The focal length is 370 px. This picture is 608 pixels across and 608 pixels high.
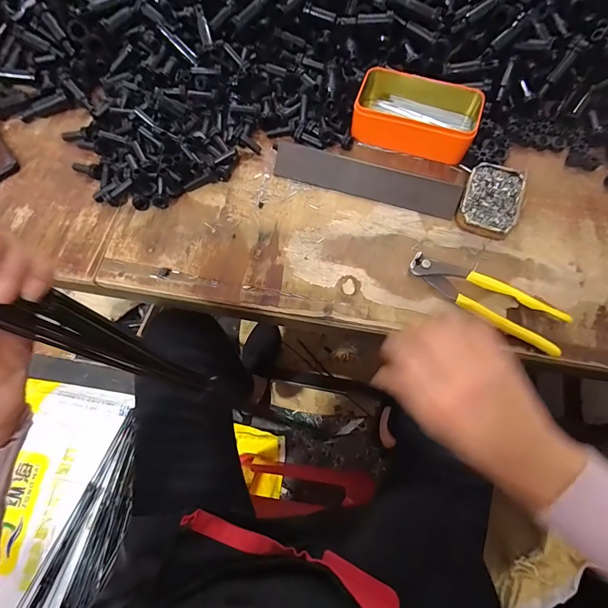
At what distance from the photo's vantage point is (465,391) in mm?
270

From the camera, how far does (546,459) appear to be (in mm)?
258

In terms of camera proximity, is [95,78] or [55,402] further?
[55,402]

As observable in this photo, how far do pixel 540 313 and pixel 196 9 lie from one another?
0.545 m

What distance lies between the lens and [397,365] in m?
0.301

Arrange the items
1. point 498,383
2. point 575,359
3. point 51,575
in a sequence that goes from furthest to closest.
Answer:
point 51,575 > point 575,359 > point 498,383

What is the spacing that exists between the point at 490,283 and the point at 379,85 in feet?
0.937

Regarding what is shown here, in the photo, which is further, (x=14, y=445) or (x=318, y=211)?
(x=318, y=211)

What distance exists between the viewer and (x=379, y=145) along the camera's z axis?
1.505 ft

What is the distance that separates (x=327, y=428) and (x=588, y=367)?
2.455 feet

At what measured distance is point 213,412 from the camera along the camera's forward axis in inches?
18.22

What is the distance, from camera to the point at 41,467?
3.237 feet

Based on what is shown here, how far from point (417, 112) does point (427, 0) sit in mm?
139

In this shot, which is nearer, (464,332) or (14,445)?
(14,445)

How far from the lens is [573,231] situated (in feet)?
1.374

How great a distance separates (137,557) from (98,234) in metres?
0.366

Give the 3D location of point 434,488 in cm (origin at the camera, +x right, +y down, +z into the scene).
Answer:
(14.7, 20.8, 41.7)

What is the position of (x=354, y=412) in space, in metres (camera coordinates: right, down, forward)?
(0.142, 0.307, 1.042)

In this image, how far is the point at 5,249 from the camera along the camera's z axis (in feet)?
0.685

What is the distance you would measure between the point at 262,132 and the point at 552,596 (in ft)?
1.972

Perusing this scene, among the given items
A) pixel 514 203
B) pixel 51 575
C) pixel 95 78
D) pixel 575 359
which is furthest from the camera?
pixel 51 575

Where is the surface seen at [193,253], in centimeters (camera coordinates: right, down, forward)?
(-12.5, -5.8, 41.8)

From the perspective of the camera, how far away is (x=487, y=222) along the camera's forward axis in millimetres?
412
